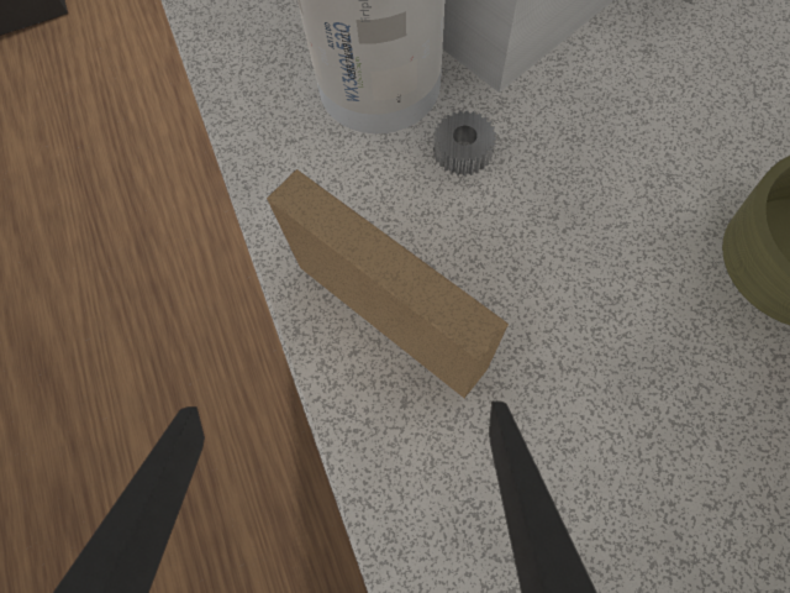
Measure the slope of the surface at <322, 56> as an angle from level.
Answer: 89 deg
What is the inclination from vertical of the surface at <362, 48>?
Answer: 0 deg
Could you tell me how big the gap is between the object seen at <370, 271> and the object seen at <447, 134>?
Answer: 68 mm
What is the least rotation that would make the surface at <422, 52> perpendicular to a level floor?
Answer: 0 deg
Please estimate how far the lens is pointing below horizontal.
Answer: 68 deg
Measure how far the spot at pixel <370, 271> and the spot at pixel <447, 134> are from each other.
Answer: 112 mm
